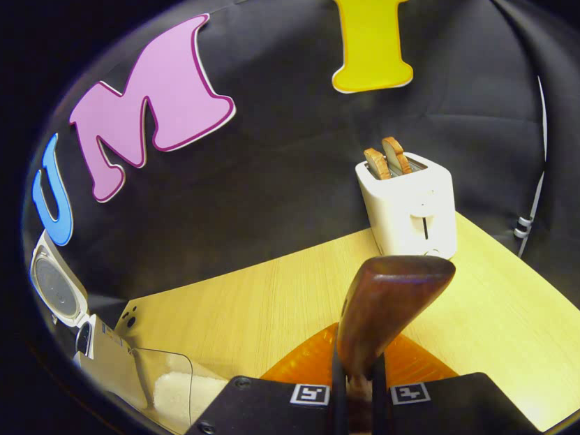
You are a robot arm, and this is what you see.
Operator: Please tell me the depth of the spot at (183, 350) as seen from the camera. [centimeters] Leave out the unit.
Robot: 35.8
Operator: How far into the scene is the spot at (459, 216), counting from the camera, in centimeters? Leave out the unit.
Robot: 35.3
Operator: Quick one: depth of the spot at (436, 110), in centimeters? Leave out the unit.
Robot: 30.7
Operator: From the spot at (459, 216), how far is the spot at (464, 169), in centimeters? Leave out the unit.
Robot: 11.6
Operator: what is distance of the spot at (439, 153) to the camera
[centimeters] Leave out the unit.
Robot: 35.4
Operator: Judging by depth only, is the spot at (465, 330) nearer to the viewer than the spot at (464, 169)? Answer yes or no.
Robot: yes
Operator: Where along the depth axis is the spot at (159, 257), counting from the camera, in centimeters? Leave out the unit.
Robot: 49.8
